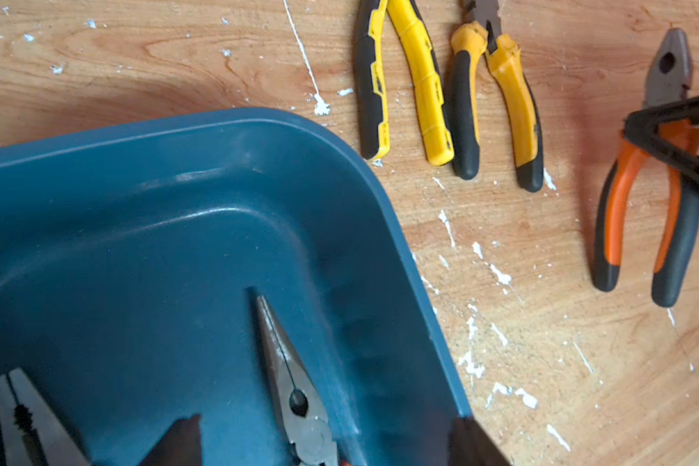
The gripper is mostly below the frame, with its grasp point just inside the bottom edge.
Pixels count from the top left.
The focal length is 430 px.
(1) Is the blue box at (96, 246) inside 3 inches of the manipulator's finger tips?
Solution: No.
